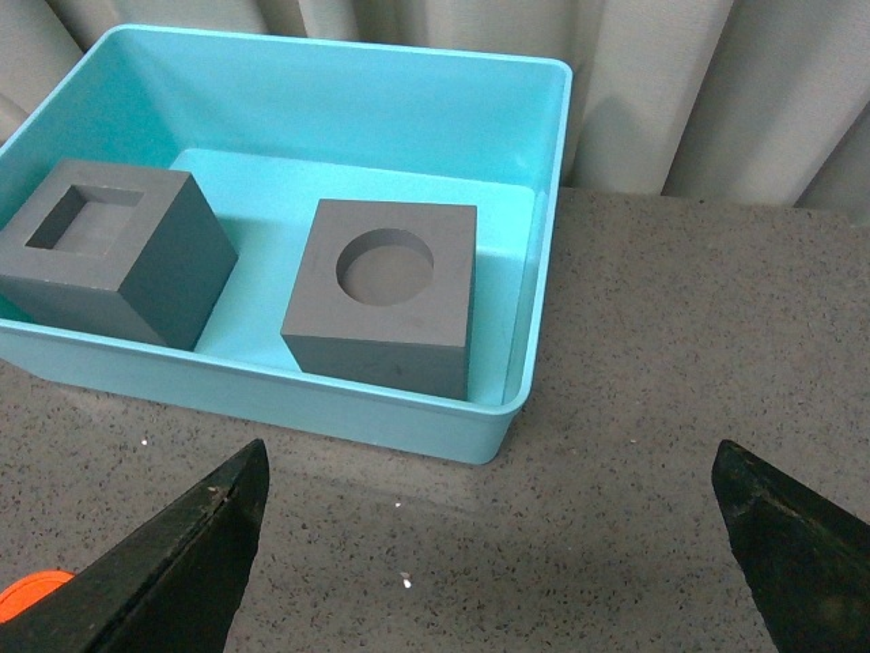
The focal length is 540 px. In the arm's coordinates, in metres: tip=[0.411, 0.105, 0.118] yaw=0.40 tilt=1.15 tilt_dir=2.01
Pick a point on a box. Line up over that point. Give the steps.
Box: pixel (282, 125)
Going straight down, the gripper lands at: (480, 619)
Gap right in the image ≈ -0.138 m
Gap up in the image ≈ 0.330 m
Image right, in the arm's axes = (cos(yaw), sin(yaw)) = (cos(0.40), sin(0.40)) = (0.921, 0.389)
Image up, in the arm's axes = (-sin(yaw), cos(yaw)) = (-0.389, 0.921)
Move = gap right × image right + gap up × image up = -0.138 × (0.921, 0.389) + 0.330 × (-0.389, 0.921) = (-0.255, 0.250) m
Target = tip + move = (0.411, 0.105) + (-0.255, 0.250) = (0.156, 0.355) m
Length of the move = √((-0.255)² + 0.250²) = 0.357 m
Lined up before the move (within 0.02 m)? 0.357 ≥ 0.02, so no
